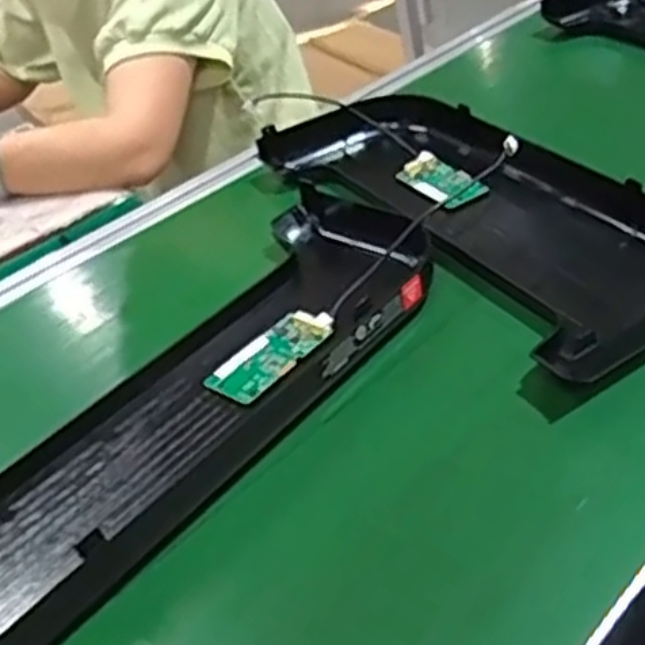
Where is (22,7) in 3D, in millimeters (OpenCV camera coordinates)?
(-388, -417, 1232)

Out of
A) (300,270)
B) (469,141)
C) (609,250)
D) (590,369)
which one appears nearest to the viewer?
(590,369)

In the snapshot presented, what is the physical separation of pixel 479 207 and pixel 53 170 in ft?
1.515

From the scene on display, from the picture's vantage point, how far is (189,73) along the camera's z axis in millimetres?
1000

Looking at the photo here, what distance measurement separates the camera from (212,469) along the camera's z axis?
0.584 m

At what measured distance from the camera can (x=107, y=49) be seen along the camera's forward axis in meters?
0.975

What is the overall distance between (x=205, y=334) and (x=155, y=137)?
35.1cm

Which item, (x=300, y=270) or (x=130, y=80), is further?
(x=130, y=80)

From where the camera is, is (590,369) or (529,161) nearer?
(590,369)

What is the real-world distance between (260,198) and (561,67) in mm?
466

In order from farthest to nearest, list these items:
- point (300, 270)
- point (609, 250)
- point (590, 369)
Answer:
point (300, 270)
point (609, 250)
point (590, 369)

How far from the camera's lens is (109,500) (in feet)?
1.982

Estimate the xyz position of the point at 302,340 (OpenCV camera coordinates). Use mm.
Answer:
(-13, 14, 686)

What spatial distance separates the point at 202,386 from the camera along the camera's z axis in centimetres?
66.9

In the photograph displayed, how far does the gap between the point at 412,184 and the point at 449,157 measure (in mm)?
69

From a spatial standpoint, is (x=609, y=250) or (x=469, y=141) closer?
(x=609, y=250)

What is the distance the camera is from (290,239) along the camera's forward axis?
823mm

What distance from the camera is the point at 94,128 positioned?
3.174ft

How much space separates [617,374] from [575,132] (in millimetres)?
596

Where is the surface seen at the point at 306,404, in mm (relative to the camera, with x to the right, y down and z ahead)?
(-9, 57, 619)

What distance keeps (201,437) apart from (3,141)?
0.486 m

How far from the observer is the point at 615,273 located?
26.40 inches

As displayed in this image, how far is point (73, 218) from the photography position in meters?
0.933
